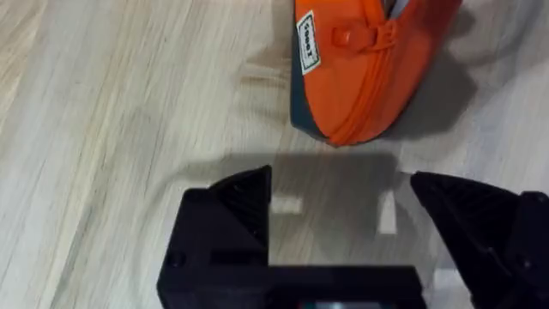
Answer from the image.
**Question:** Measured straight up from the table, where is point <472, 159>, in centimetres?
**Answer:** 0.0 centimeters

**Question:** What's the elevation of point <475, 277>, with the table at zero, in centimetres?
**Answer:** 11.8 centimeters

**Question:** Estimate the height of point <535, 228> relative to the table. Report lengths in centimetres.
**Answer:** 12.7 centimeters

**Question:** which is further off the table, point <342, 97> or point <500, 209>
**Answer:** point <500, 209>

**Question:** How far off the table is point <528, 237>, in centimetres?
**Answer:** 12.9 centimeters

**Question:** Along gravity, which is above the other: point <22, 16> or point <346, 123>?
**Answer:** point <346, 123>

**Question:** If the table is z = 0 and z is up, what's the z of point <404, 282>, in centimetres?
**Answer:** 16.1 centimeters

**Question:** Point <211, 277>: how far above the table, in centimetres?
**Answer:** 15.5 centimeters

